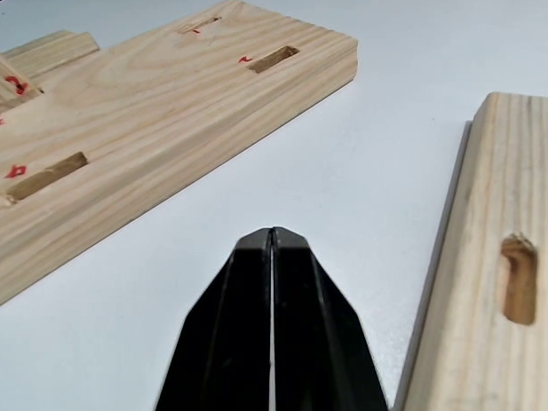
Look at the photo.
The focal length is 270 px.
Tell me by how much point column 339, row 5 is farther from the camera than point column 105, row 286. In cm, please. Answer: 16 cm.
If I drew a straight line from point column 165, row 289 to point column 371, row 72, how long would it be, in cm? Answer: 19 cm.
Need to know the nearer one: point column 394, row 384 or point column 404, row 112. Answer: Point column 394, row 384.
